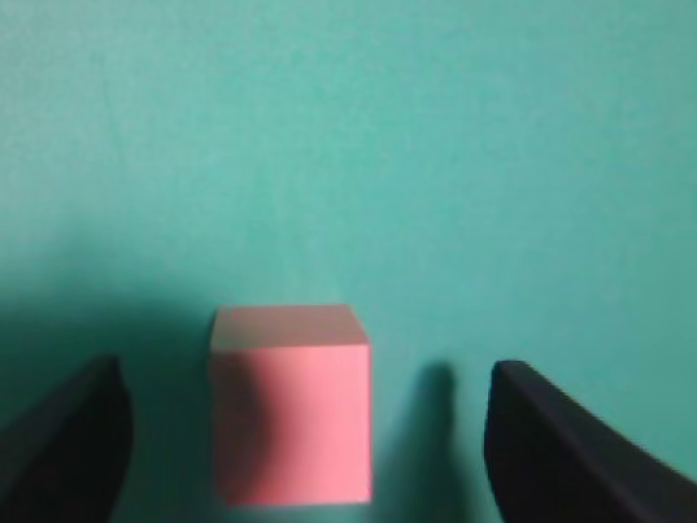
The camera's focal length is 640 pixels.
the cube located at (290, 402), width
Tell me briefly.
Best guess: 1.2 inches.
